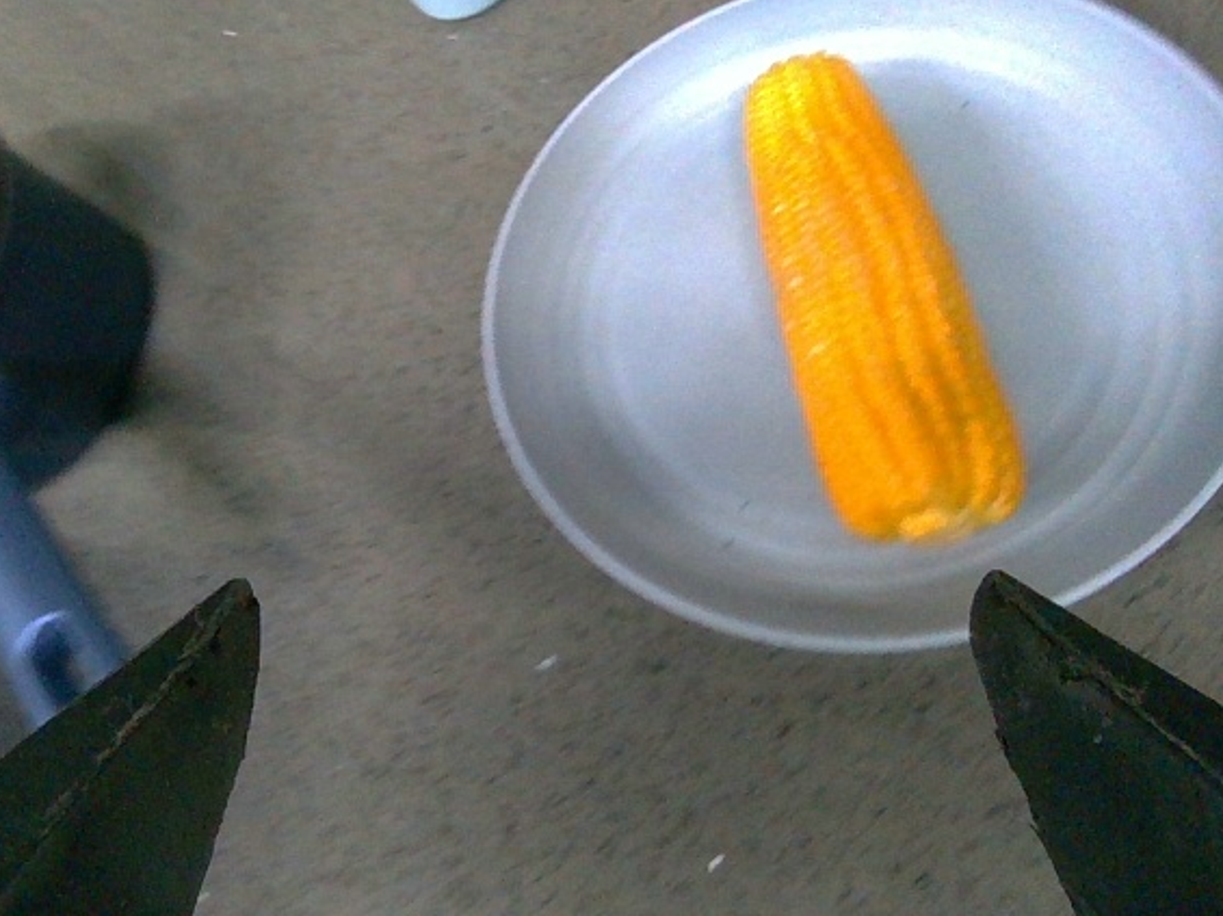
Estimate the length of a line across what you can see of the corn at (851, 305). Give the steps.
Physical size ≈ 4.8 cm
Edge pixels: (782, 330), (958, 269)
Size in the image = √((958 − 782)² + (330 − 269)²) = 186 px
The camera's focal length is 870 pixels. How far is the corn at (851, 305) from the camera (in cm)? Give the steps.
Depth = focal length × physical size ÷ size in the image = 870 × 4.8 ÷ 186 = 22.5 cm
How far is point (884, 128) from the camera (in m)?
0.252
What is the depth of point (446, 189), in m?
0.357
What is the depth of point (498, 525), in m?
0.295
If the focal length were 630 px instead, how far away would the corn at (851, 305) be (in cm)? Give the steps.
Depth = focal length × physical size ÷ size in the image = 630 × 4.8 ÷ 186 = 16.3 cm
